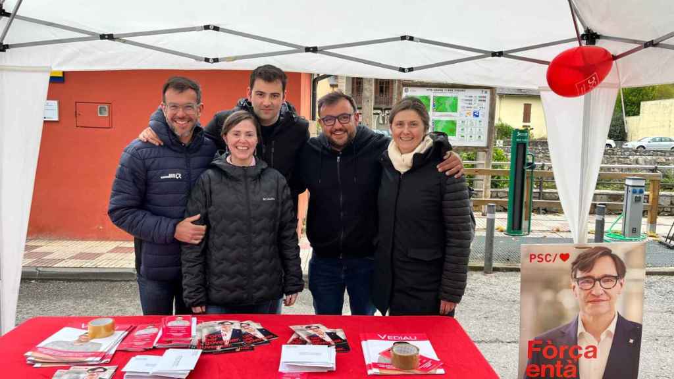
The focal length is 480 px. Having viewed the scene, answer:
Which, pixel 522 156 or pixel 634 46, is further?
pixel 522 156

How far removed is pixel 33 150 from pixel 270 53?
73.5 inches

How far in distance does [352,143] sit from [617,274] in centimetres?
165

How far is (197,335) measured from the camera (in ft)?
7.12

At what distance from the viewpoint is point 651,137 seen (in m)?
31.0

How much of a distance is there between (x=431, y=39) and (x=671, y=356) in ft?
11.7

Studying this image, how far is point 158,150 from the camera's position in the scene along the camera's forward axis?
2721 millimetres

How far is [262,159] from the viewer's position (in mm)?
3092

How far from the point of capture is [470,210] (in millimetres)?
2688

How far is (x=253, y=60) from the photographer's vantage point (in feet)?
13.5

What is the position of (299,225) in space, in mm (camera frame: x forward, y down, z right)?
(8242, 617, -651)

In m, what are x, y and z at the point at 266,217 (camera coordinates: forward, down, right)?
(2.54, 0.15, -0.38)

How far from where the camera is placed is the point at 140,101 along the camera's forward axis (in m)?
7.47

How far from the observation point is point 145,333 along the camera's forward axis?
217 cm

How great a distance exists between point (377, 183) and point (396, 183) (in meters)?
0.29

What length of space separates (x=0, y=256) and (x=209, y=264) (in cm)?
181

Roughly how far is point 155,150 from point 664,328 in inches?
206

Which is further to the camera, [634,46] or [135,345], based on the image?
[634,46]

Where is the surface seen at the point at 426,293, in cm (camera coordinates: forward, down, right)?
(271, 59, 50)

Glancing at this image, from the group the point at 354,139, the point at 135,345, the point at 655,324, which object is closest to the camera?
the point at 135,345

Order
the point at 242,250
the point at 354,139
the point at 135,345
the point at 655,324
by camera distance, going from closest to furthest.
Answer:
the point at 135,345
the point at 242,250
the point at 354,139
the point at 655,324

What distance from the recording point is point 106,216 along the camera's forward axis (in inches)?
298

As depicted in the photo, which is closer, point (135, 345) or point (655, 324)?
point (135, 345)
